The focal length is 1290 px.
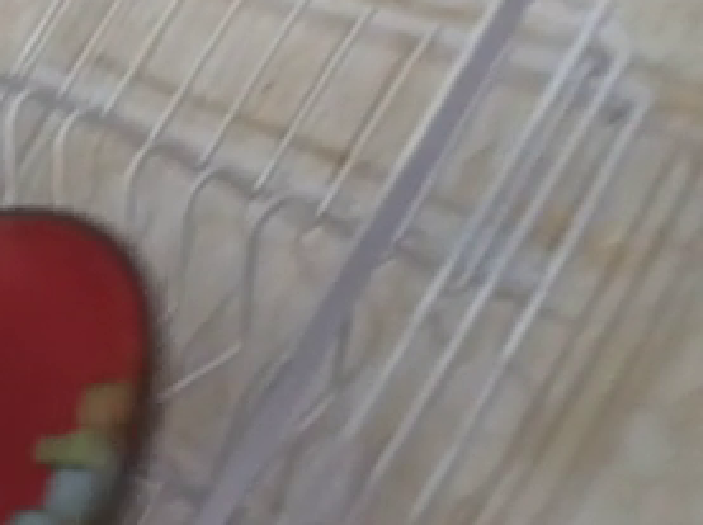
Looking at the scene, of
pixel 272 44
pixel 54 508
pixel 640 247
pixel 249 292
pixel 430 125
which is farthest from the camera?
pixel 272 44

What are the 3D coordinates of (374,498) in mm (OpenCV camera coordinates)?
(7, 70, 380)

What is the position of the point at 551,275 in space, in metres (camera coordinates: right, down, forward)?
(0.059, 0.004, 0.378)

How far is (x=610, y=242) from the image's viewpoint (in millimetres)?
372

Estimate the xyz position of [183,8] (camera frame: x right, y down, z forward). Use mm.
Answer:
(-67, -103, 520)

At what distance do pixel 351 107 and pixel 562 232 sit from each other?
0.331ft

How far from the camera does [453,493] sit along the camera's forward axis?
1.203 feet

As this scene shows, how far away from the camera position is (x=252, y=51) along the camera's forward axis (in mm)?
487

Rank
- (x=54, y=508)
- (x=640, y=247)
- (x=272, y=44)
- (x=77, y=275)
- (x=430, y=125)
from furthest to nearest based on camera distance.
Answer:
(x=272, y=44)
(x=640, y=247)
(x=430, y=125)
(x=77, y=275)
(x=54, y=508)

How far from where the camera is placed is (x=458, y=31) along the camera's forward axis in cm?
43.5

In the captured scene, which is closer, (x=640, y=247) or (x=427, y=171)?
(x=427, y=171)

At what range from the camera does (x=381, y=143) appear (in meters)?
0.43

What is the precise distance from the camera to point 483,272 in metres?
0.39

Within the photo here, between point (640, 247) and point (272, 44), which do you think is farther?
point (272, 44)

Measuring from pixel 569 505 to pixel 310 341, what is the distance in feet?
0.37

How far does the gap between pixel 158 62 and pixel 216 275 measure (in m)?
0.11

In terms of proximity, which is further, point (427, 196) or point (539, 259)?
point (427, 196)

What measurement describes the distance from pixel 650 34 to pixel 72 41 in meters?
0.27

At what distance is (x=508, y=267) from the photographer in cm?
38.7

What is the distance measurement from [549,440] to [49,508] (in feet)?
0.62

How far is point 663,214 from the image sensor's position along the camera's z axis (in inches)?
14.41

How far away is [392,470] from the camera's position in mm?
381

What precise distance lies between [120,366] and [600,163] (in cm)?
21.1
